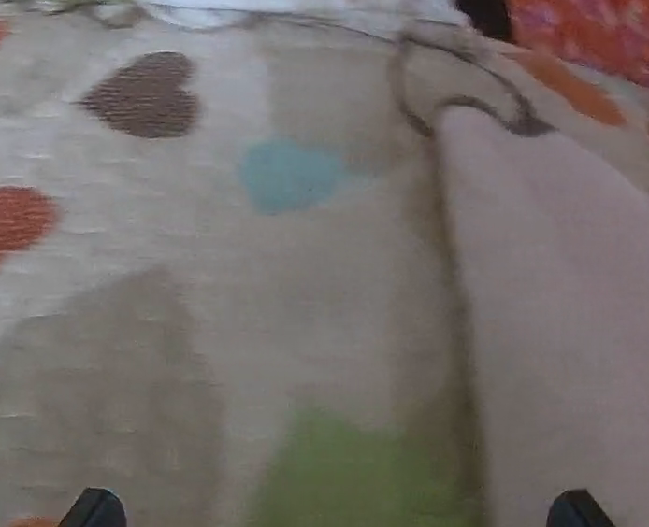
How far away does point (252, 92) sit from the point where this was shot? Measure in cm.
32.2 cm.

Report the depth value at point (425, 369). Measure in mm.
220 mm.

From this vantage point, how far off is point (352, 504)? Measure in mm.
180 mm.

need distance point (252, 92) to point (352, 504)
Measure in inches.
9.2 in.

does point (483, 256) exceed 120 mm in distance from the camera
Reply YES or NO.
YES.

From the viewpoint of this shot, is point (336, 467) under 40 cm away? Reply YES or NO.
YES.

